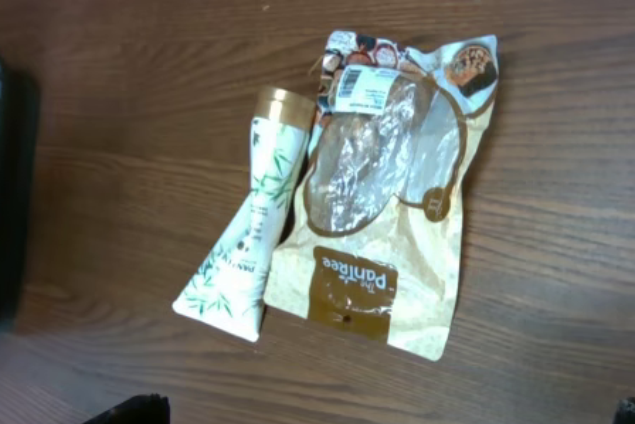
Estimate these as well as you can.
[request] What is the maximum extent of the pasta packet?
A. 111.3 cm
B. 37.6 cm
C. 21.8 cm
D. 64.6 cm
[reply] C
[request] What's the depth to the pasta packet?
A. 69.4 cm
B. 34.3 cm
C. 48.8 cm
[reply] B
